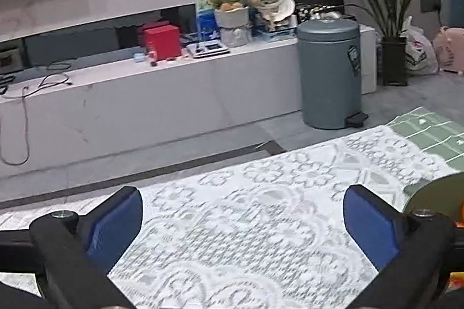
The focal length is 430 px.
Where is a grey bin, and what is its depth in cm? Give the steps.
Pixel: (327, 43)
Endpoints: (300, 75), (360, 72)
Apparent size = sqrt((360 - 300)**2 + (75 - 72)**2) = 60 px
Physical size ~ 23.8 cm
Distance from the camera = focal length * physical size / apparent size = 430 * 23.8 / 60 = 170.6 cm
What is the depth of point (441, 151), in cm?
61.5
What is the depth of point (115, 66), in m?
1.713
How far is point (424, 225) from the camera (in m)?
0.094
